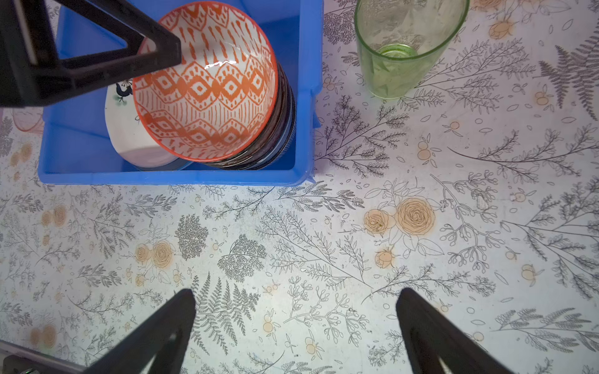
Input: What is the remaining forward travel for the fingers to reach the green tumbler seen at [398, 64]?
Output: ~0.133 meters
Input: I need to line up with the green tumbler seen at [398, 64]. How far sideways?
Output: Right by 0.087 meters
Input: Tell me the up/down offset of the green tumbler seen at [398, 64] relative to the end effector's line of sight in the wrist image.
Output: Up by 0.091 meters
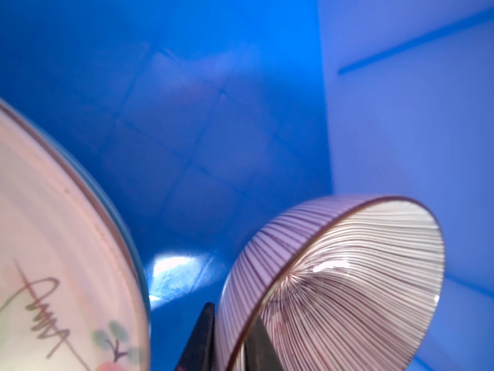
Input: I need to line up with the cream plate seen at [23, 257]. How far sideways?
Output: Left by 0.066 meters
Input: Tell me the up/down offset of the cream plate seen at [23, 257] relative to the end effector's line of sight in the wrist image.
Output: Up by 0.041 meters
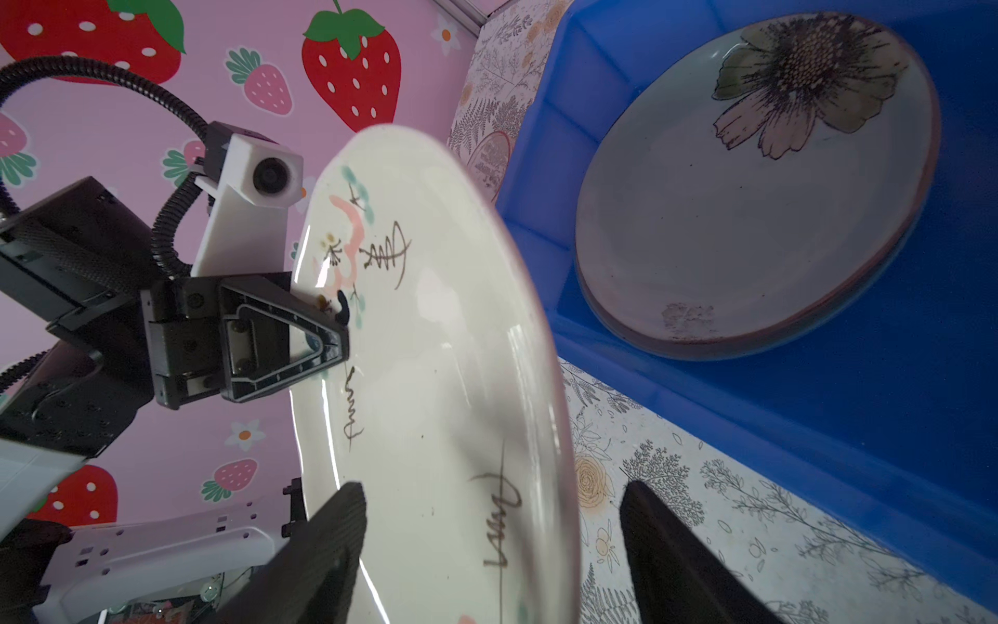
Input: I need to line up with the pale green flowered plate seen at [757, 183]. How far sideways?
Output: Right by 0.162 meters
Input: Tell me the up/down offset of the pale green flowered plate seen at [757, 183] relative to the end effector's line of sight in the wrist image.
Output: Up by 0.053 meters
